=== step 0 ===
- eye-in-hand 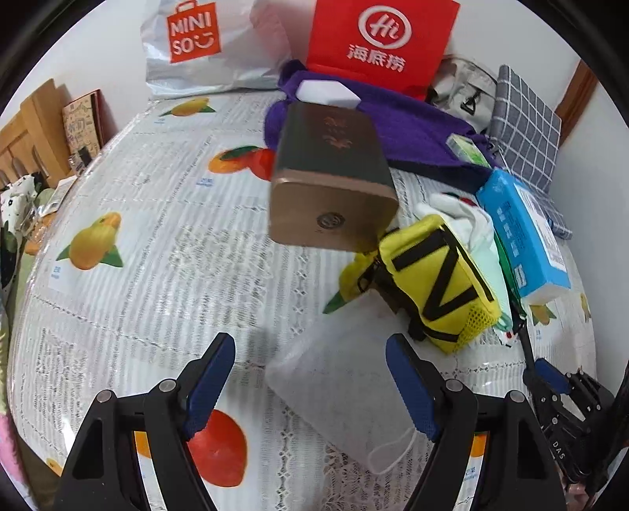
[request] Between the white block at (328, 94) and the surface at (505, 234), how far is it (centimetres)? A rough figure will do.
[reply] 27 cm
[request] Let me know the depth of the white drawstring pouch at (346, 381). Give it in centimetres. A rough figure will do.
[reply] 14 cm
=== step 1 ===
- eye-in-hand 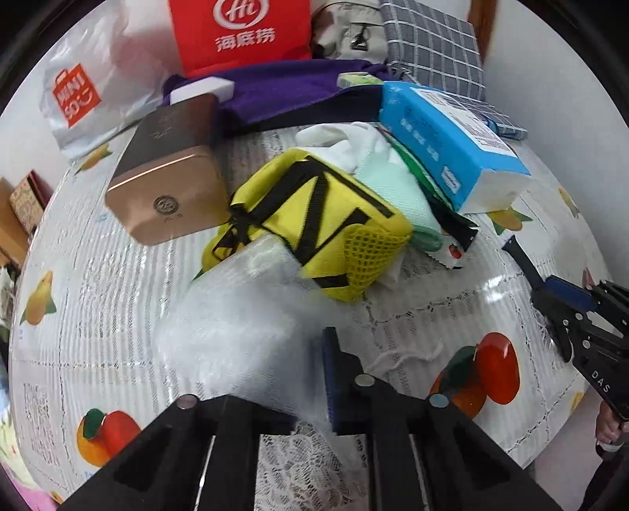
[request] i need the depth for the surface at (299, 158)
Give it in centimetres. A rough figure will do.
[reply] 15 cm
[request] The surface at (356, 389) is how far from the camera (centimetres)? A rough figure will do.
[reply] 7 cm
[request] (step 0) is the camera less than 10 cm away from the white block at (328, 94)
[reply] no
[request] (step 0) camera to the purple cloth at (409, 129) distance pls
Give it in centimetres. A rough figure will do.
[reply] 31 cm
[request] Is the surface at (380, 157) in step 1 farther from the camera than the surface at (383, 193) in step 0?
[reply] yes
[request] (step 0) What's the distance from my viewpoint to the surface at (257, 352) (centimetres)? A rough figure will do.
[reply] 14 cm
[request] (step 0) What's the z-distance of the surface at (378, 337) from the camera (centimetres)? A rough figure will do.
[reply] 15 cm
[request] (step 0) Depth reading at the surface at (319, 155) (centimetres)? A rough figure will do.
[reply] 14 cm
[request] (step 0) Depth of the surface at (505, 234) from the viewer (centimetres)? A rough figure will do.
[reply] 21 cm
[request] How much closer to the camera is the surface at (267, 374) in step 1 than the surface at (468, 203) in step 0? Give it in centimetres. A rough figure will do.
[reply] 17 cm
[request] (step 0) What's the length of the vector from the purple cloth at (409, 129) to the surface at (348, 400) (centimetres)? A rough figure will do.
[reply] 37 cm
